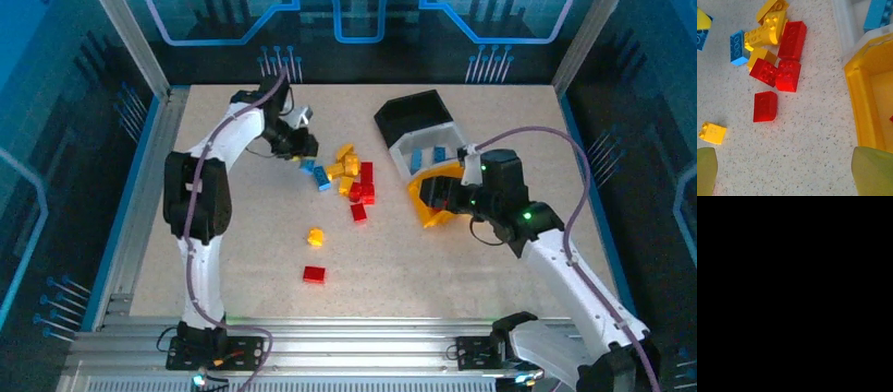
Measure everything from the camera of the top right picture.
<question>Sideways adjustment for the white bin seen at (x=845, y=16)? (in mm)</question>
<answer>83 millimeters to the right</answer>
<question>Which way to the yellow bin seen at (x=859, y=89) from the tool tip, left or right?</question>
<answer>Right</answer>
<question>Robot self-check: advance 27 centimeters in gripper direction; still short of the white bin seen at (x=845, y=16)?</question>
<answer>Nope</answer>
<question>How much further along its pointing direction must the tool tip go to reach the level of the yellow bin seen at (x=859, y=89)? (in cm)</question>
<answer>13.9 centimeters</answer>
